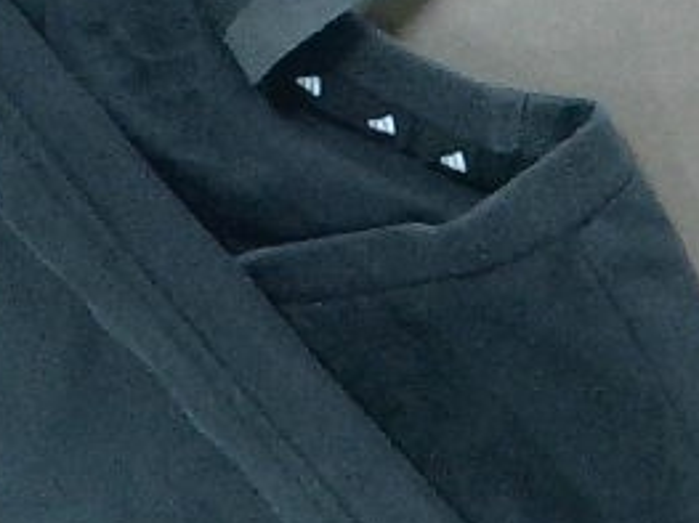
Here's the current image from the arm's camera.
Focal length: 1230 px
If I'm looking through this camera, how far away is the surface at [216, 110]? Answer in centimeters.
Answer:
From where the picture was taken, the surface at [216, 110] is about 28.9 centimeters away.
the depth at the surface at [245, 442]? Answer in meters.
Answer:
The surface at [245, 442] has a depth from the camera of 0.294 meters.
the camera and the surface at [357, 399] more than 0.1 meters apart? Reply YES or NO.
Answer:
YES
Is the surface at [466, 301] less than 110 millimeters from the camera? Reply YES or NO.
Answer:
NO
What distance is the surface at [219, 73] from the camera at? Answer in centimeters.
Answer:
The surface at [219, 73] lies at roughly 28.7 centimeters from the camera.
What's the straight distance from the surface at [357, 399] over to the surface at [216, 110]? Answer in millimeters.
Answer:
Measured point to point, the surface at [357, 399] and the surface at [216, 110] are 76 millimeters apart.
